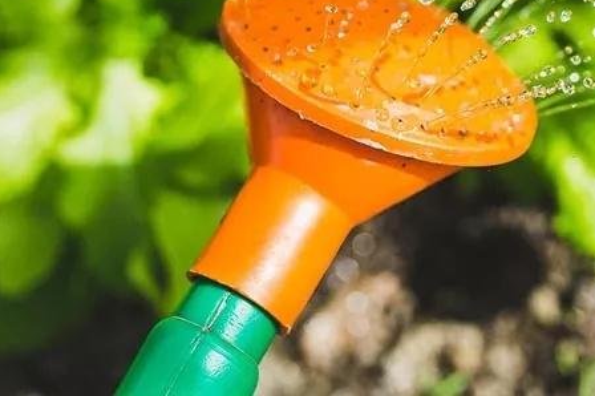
### Range to the surface at column 288, row 154?
44.7 centimetres

### How far does the camera sit from the orange plastic funnel?
42.6 centimetres

### Work out how far the orange nozzle neck is from the camera's viewpoint.
44.9 centimetres

### Please tell me the depth of the surface at column 243, row 273 as seen from the camera.
44.2 centimetres

### How far is it from the orange nozzle neck at pixel column 300, row 206 over to the surface at column 243, row 273?
2.2 centimetres

### What's the spatial distance between the orange plastic funnel at pixel column 348, row 124 and the surface at column 288, row 154?
2.8 centimetres

### How far off is the surface at column 311, row 196 from whoever took this picture?
45.0 centimetres

### Let me know the depth of the surface at column 392, row 53.
46.1 centimetres

